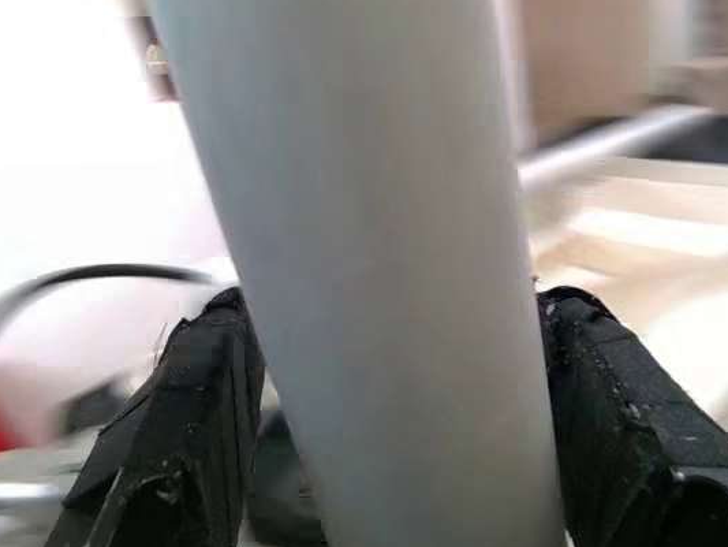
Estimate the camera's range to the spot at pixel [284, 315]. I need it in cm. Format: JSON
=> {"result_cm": 6.2}
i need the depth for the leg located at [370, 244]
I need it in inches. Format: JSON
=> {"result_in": 2.2}
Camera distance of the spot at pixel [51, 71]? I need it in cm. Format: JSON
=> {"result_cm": 77.1}
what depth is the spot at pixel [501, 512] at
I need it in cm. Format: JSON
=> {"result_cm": 6.8}
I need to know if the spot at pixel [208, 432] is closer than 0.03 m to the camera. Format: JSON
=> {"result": false}
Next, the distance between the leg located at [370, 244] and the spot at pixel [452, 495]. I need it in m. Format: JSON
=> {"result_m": 0.031}
